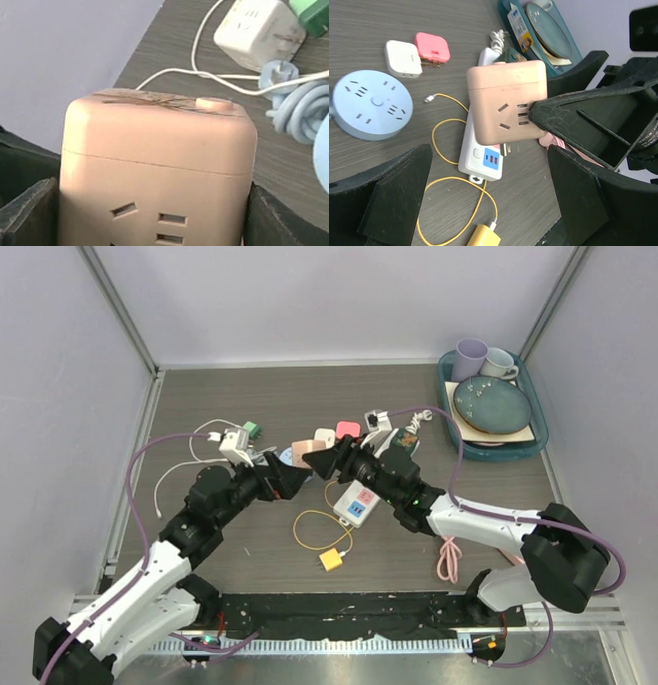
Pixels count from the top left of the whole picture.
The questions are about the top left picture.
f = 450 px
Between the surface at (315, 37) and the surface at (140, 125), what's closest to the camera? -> I'd say the surface at (140, 125).
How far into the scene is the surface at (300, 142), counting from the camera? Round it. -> Roughly 36 cm.
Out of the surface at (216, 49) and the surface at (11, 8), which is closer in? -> Should be the surface at (216, 49).
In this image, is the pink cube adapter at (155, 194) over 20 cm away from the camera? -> No.
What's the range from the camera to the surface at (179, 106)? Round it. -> About 14 cm from the camera.
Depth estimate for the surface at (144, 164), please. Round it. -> It's 13 cm away.
